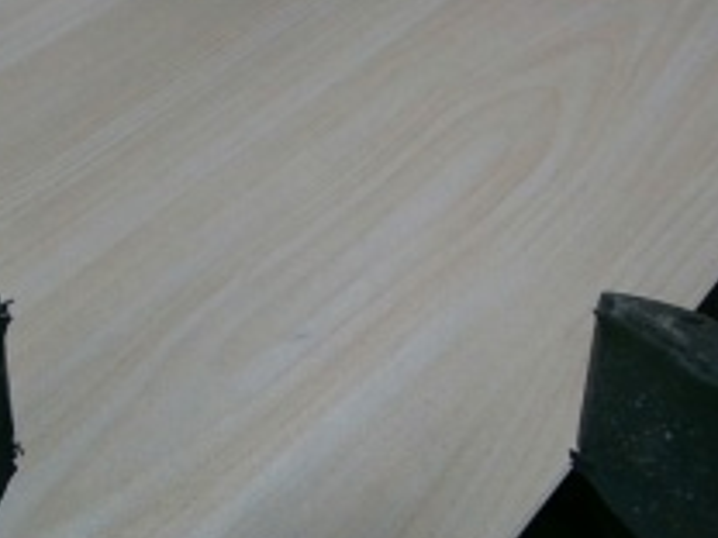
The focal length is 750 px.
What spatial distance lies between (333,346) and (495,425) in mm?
37

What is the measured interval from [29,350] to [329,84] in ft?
0.382

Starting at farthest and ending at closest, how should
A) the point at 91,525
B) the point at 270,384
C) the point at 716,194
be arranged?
the point at 716,194 → the point at 270,384 → the point at 91,525

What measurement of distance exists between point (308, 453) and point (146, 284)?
0.186ft

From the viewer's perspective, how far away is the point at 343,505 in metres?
0.146

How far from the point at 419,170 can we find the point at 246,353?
0.072m

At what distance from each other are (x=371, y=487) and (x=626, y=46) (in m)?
0.166

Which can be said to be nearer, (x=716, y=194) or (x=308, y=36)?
(x=716, y=194)

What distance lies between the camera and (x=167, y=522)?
0.139 m

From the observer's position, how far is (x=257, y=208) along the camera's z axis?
0.191m

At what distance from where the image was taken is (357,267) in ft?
0.595

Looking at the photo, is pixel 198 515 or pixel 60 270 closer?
pixel 198 515

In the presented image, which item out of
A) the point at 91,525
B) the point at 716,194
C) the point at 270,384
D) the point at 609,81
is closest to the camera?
the point at 91,525

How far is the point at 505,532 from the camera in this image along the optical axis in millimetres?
146

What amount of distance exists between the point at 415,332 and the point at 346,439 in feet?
0.101

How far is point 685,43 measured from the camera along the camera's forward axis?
24.8cm

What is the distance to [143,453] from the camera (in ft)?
0.481

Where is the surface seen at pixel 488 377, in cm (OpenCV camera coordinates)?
(2.7, 2.3, 16.6)

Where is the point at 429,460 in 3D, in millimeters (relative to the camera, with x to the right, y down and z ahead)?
(14, 38, 153)

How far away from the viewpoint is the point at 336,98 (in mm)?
220

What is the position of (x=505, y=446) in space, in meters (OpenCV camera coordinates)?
(0.029, 0.036, 0.157)

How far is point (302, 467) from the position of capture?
0.489ft

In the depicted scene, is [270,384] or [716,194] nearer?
[270,384]
